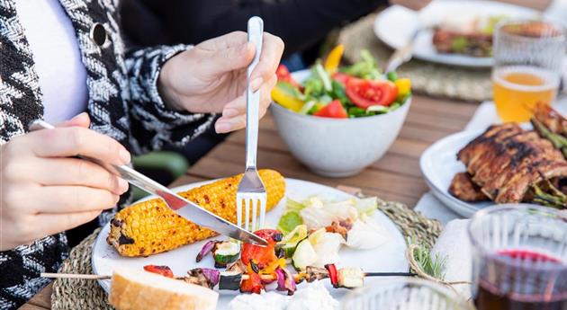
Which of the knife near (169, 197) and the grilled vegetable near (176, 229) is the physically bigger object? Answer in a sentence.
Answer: Regardless of how they appear in the image, the bigger of the knife near (169, 197) and the grilled vegetable near (176, 229) is the knife.
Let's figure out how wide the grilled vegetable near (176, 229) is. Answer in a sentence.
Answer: Width-wise, the grilled vegetable near (176, 229) comes in at 4 cm.
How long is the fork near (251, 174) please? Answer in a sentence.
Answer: Measured end to end, the fork near (251, 174) is approximately 20 cm.
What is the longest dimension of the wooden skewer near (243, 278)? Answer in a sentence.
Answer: The object referred to as the wooden skewer near (243, 278) is roughly 30 cm long.
